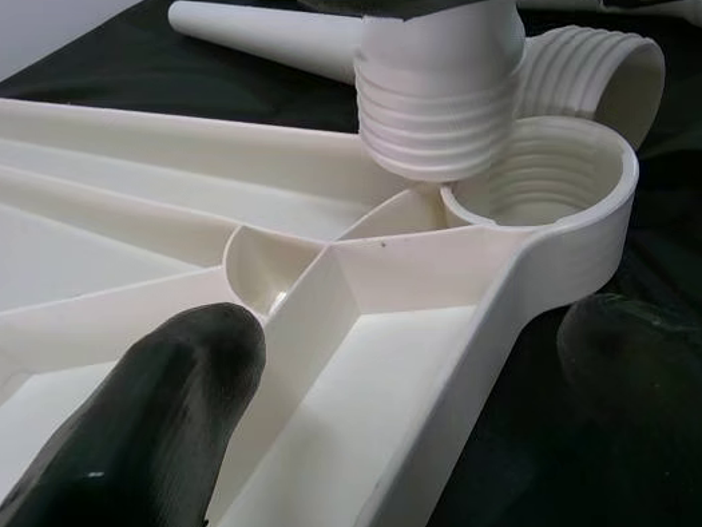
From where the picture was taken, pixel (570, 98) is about 16 cm away.
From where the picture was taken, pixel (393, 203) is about 16 cm away.
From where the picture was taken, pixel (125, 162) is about 29 cm away.
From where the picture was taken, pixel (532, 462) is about 13 cm away.
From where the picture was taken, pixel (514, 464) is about 13 cm away.
